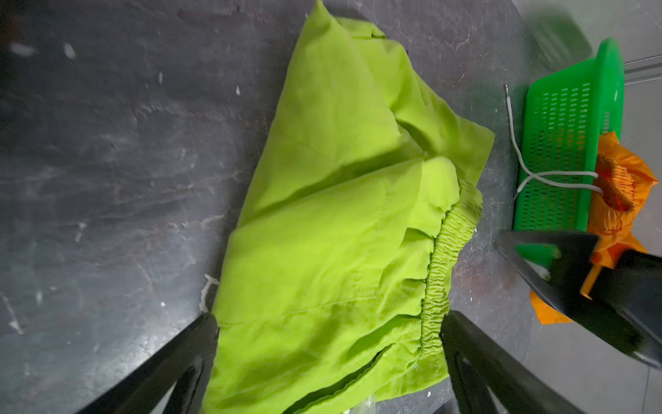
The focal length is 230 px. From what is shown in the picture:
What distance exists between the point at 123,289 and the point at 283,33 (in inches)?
6.83

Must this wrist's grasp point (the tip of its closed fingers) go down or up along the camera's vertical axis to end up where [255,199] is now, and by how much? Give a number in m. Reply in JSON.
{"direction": "up", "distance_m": 0.050}

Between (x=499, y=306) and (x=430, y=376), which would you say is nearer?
(x=430, y=376)

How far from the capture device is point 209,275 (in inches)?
5.74

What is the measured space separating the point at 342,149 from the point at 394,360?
0.181 meters

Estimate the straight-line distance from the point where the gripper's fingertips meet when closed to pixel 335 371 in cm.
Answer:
8.9

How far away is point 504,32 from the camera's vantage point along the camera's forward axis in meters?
0.354

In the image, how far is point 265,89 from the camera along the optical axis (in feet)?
0.512

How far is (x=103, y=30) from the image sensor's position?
11.0 cm

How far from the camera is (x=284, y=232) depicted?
0.442 ft

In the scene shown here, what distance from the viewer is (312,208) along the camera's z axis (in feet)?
0.454

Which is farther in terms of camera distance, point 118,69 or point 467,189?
point 467,189

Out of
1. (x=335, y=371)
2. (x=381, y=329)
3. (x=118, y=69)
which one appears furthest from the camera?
(x=381, y=329)

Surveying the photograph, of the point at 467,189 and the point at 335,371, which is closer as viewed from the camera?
the point at 335,371

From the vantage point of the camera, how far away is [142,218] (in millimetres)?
125

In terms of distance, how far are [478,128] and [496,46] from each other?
18.1 cm

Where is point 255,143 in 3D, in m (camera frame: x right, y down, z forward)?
(-0.050, -0.034, 0.156)

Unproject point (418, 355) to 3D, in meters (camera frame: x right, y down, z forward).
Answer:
(0.082, 0.139, 0.219)

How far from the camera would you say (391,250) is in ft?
0.560

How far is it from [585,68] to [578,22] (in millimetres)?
156

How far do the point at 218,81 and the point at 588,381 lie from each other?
92.6 cm

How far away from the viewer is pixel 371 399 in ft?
0.725

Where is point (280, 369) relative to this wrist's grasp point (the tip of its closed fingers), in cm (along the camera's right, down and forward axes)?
(-3.0, 4.7, 4.7)

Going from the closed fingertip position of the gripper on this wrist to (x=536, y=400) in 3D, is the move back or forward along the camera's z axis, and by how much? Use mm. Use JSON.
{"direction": "back", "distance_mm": 39}

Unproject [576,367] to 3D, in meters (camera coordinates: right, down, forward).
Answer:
(0.600, 0.387, 0.566)

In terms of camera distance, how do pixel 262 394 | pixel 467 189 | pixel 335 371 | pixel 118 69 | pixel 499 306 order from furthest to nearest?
1. pixel 499 306
2. pixel 467 189
3. pixel 335 371
4. pixel 262 394
5. pixel 118 69

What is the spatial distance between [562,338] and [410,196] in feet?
2.467
